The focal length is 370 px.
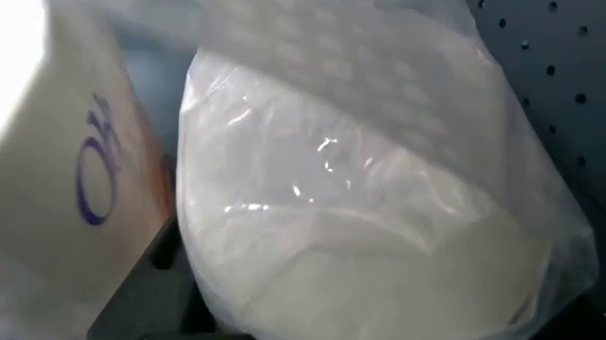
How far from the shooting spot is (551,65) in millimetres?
214

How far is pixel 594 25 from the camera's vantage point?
18.9 centimetres

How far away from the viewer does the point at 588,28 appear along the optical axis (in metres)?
0.192

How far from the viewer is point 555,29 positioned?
20.7 centimetres

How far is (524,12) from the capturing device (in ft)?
0.736
